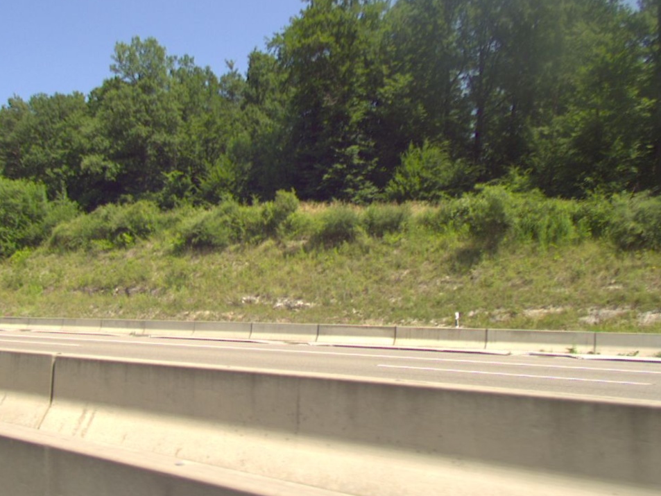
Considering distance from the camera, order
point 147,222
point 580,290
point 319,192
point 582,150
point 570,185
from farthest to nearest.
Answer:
1. point 319,192
2. point 147,222
3. point 570,185
4. point 582,150
5. point 580,290

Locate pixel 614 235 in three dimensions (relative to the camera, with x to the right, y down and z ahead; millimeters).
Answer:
(12058, -456, 32909)

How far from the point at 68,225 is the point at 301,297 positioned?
29.3m

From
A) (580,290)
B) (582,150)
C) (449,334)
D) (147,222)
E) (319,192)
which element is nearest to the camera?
(449,334)

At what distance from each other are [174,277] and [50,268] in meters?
16.7

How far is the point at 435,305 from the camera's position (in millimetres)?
32619

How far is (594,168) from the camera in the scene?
44.7m

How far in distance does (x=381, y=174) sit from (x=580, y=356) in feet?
112

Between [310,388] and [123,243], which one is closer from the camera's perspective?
[310,388]

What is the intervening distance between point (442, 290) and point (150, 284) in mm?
20268

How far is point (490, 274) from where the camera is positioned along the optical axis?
109ft

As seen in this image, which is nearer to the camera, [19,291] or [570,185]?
[570,185]

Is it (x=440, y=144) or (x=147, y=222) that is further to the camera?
(x=440, y=144)

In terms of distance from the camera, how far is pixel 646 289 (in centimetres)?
2877

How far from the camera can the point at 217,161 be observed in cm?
6875

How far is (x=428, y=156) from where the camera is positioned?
5349 cm

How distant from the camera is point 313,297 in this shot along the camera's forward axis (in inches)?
1439

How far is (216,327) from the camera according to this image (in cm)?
3259

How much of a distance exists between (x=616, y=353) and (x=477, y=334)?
14.7 ft

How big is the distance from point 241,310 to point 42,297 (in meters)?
20.0

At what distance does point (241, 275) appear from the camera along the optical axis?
136 feet

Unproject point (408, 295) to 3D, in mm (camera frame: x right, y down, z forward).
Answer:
(3567, 2184, 33814)

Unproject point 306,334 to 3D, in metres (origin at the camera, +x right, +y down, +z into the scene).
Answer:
(-1.11, 3.61, 30.10)
